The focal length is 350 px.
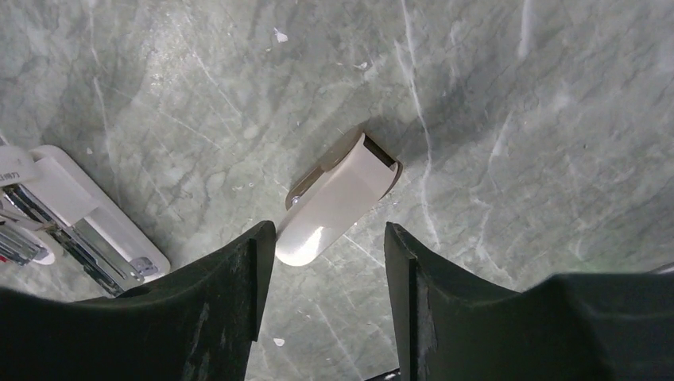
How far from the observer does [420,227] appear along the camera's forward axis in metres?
0.19

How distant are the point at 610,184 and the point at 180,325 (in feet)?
0.60

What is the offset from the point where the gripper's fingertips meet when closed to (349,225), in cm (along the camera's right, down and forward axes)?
(0.8, -0.3, 0.1)

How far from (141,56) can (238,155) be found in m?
0.06

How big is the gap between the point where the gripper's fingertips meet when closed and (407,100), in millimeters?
67

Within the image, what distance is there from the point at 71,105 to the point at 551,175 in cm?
24.6

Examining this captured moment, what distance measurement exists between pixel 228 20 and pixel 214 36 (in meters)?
0.01

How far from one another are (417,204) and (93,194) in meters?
0.19

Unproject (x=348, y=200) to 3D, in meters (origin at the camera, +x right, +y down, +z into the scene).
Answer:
(0.002, 0.005, 0.145)

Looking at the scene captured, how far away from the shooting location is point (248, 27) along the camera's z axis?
147 mm

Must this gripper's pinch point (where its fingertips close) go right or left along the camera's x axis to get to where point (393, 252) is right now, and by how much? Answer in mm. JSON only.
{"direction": "right", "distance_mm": 23}

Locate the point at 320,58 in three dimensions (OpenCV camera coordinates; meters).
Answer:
(-0.010, -0.057, 0.149)

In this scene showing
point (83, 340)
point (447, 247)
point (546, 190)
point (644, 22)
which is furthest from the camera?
point (447, 247)

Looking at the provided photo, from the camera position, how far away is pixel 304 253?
6.10 inches

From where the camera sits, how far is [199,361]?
0.238ft

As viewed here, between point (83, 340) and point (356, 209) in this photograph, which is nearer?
point (83, 340)

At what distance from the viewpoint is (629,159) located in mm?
151

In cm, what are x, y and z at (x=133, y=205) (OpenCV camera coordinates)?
(-12.9, 1.0, 21.2)

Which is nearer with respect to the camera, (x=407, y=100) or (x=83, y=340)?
(x=83, y=340)

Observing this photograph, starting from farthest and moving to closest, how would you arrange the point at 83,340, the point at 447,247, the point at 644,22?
the point at 447,247
the point at 644,22
the point at 83,340

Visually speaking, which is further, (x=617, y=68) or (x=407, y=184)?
(x=407, y=184)

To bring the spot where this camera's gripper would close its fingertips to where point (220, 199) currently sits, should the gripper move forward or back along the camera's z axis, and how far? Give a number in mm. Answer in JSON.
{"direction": "forward", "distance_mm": 49}

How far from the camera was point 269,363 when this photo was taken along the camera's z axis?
283 mm

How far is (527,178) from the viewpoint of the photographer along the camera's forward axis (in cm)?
16.3

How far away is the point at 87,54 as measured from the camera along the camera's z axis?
0.537 feet

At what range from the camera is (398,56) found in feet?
0.47
